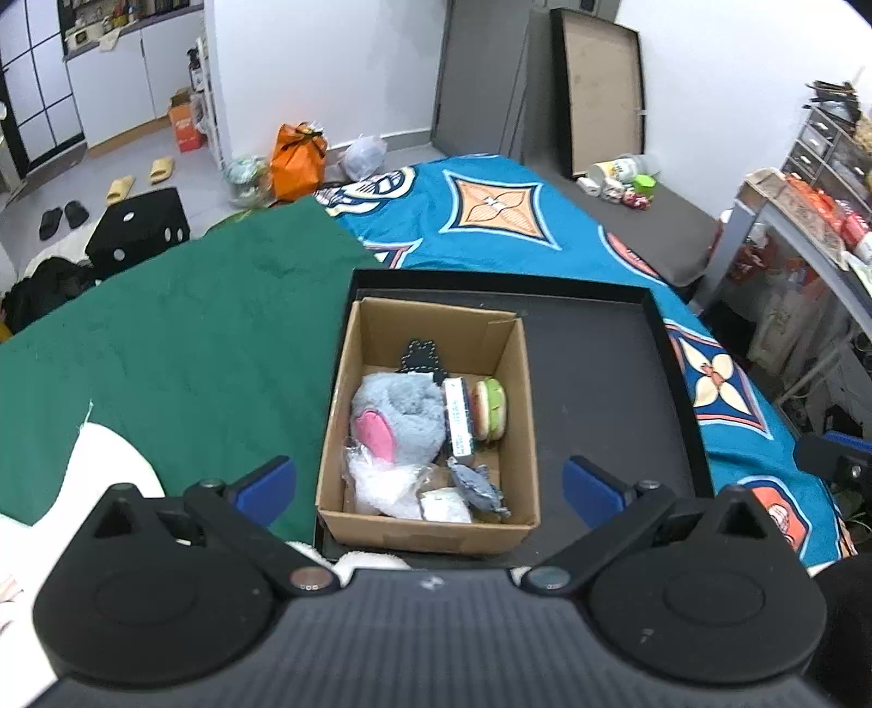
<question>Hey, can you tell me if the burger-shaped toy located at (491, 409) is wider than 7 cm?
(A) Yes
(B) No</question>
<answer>(B) No</answer>
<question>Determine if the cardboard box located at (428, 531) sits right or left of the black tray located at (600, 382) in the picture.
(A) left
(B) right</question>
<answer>(A) left</answer>
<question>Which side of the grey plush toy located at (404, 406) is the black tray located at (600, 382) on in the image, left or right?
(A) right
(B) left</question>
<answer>(A) right</answer>
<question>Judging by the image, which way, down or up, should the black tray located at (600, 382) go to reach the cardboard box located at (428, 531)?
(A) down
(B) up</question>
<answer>(A) down</answer>
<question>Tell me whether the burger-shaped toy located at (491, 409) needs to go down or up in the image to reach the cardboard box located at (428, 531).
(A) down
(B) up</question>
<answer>(A) down</answer>
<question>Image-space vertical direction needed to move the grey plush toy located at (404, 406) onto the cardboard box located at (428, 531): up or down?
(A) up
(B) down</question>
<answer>(B) down</answer>
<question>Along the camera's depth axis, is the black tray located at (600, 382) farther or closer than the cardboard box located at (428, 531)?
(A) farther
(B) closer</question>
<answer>(A) farther</answer>
